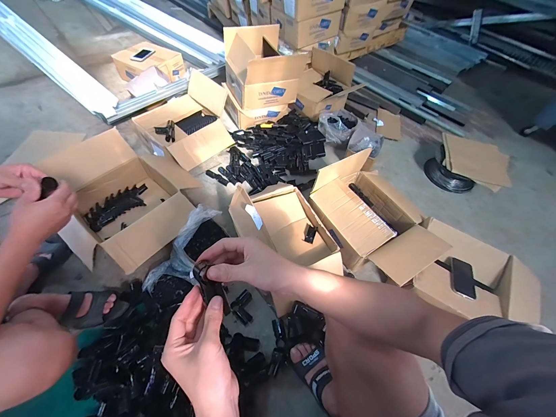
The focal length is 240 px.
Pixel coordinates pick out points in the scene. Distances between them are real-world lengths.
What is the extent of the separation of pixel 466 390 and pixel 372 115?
1.456 m

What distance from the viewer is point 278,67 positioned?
3.658 ft

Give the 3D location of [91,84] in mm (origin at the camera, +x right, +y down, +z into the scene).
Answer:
(-894, -593, 1169)

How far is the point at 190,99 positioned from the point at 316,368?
129.0 centimetres

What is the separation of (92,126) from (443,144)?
1825mm

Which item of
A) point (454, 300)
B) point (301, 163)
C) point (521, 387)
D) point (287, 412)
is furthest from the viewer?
point (301, 163)

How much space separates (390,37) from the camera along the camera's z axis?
172.9 centimetres

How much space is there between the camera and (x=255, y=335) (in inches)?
30.78

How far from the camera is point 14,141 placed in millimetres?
1199

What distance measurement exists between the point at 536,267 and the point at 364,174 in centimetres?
91.1

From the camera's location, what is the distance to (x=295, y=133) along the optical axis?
125.8cm

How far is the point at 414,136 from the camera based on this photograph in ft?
4.620

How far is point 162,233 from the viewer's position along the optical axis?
85.4 centimetres

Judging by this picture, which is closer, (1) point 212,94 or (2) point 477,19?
(1) point 212,94

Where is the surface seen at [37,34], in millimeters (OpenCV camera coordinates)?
(-1402, -1010, 1418)

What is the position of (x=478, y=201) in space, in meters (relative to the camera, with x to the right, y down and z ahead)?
(0.970, -0.034, 1.181)

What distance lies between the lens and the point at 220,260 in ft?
1.259

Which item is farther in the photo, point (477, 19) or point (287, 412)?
point (477, 19)

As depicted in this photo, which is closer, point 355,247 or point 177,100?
point 355,247

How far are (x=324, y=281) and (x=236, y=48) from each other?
1214 millimetres

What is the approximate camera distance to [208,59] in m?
1.588

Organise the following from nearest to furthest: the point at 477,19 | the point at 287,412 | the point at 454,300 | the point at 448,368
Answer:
1. the point at 448,368
2. the point at 287,412
3. the point at 454,300
4. the point at 477,19

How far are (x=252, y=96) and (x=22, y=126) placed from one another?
1200 millimetres
